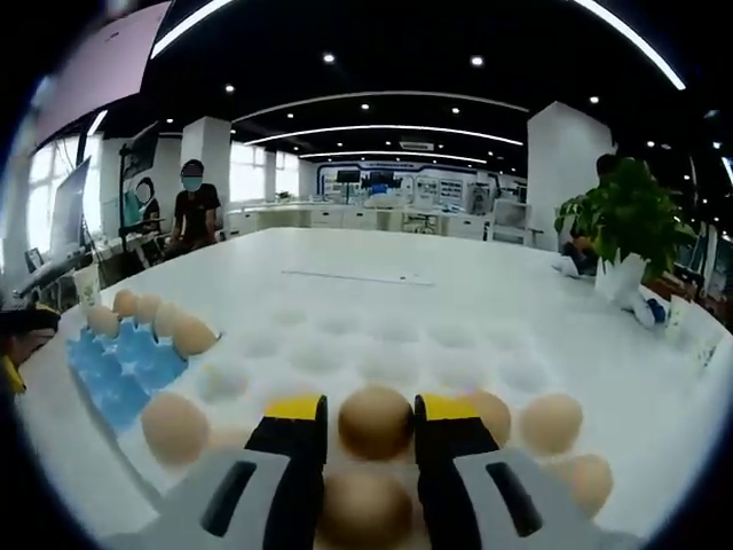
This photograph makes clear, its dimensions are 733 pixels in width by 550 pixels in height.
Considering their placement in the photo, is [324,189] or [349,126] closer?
[349,126]

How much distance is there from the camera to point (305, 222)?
3.78 m

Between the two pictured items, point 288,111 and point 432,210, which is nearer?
point 432,210

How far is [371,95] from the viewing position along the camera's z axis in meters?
3.24

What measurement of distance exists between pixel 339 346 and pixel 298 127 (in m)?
5.95

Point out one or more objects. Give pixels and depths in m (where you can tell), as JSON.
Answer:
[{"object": "blue egg tray", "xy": [115, 364]}, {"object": "potted plant", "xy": [624, 218]}, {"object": "white table", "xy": [378, 258], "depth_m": 0.574}, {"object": "white tray", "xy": [401, 344], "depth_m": 0.195}, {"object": "brown egg", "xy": [376, 422], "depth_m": 0.091}]

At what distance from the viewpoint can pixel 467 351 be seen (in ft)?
0.60

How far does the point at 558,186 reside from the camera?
7.157 ft

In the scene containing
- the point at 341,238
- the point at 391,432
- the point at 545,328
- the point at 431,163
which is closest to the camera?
the point at 391,432

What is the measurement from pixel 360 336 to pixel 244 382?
4.07 inches

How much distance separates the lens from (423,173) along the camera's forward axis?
5582 mm

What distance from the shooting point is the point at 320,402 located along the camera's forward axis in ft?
0.31

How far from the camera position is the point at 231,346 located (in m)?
0.17

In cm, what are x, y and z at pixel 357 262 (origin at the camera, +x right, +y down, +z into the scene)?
(-2.7, -4.7, 52.8)

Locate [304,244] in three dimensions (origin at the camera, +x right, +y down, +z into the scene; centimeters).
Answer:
(-19.8, -11.9, 70.0)

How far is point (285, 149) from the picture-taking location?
5.38 m

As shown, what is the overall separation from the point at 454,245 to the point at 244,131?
571.4 centimetres

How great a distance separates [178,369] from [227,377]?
1.93 inches
